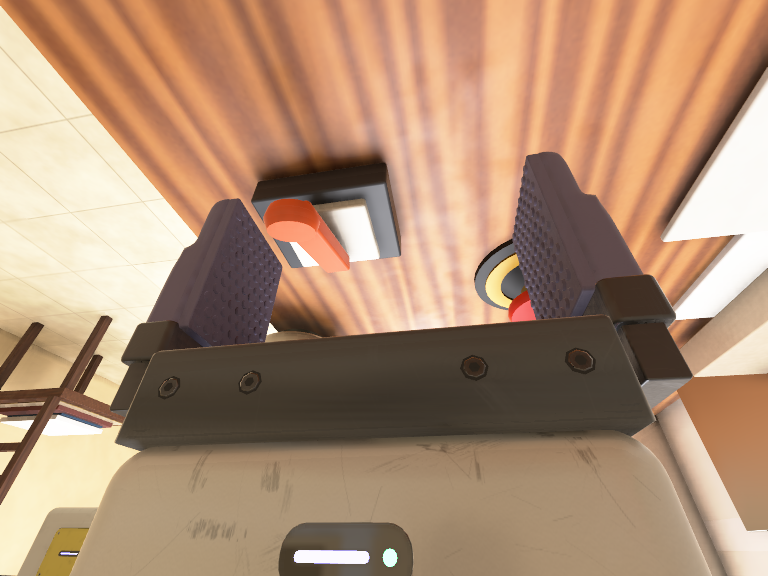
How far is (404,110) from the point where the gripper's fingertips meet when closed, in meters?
0.10

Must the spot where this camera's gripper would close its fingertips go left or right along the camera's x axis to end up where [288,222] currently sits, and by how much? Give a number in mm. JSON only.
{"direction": "left", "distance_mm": 45}

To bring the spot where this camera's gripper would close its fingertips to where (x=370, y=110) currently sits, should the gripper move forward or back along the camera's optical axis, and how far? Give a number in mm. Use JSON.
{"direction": "forward", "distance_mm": 71}

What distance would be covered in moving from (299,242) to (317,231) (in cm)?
1.8

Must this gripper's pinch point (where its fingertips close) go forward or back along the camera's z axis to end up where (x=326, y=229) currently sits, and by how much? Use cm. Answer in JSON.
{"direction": "forward", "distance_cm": 7.5}

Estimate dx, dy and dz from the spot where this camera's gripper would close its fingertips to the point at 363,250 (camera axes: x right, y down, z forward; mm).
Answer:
(-15, -2, 121)

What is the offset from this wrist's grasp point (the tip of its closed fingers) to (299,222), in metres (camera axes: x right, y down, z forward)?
(-0.040, -0.006, 0.037)

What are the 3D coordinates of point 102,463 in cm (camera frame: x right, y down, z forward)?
(-227.0, 141.5, 280.7)

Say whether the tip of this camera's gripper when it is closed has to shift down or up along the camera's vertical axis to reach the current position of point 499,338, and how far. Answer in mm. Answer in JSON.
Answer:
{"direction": "down", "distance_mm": 35}

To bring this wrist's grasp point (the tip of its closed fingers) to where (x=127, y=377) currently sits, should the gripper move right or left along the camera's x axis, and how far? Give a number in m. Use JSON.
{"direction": "left", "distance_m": 0.062}

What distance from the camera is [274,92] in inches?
7.57

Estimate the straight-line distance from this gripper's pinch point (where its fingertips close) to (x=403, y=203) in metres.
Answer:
0.13

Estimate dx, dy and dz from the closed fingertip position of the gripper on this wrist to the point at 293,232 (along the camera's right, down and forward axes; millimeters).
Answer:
(-46, -3, 47)

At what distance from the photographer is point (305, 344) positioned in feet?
0.23

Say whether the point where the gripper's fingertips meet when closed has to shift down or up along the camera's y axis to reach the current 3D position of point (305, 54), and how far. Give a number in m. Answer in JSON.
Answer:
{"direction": "up", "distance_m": 0.094}

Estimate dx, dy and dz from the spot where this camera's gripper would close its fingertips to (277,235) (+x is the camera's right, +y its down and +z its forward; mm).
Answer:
(-55, -2, 49)

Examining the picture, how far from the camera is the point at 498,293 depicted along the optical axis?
12.73 inches

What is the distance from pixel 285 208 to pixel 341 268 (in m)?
0.09

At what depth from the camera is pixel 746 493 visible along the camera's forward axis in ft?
1.36
